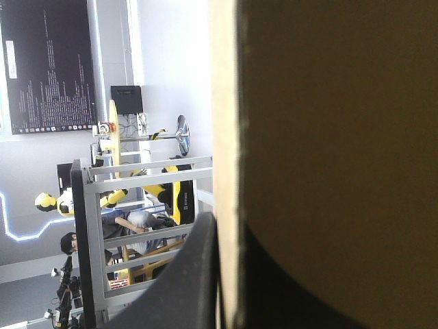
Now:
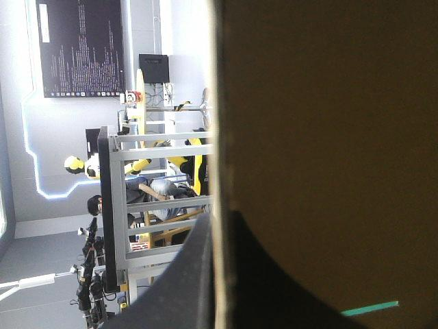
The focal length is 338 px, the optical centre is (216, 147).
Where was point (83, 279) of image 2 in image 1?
[58, 325]
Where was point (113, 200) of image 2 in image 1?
[89, 235]
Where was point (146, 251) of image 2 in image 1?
[125, 288]
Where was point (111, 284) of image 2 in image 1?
[89, 326]
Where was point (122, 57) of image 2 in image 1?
[93, 90]
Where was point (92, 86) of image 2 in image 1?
[62, 120]
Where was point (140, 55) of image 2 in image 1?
[112, 87]
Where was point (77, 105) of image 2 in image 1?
[48, 140]
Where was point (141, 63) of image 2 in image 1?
[113, 94]
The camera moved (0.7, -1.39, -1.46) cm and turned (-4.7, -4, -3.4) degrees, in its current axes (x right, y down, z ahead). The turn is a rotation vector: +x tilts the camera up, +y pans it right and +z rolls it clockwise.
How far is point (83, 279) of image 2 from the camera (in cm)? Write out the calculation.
Same point in image 1: (58, 325)
Lens distortion: small
Without the rotation = (58, 325) rotated by (4.7, 4, 3.4) degrees = (82, 278)
Disparity in x = 82 - 83 = -1 px, too small to triangulate
Depth by eye ≈ 190.3 cm
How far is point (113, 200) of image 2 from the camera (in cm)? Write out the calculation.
Same point in image 1: (89, 235)
Lens distortion: small
Without the rotation = (89, 235) rotated by (4.7, 4, 3.4) degrees = (113, 198)
Disparity in y = 198 - 200 = -2 px, too small to triangulate
Depth by eye ≈ 164.7 cm
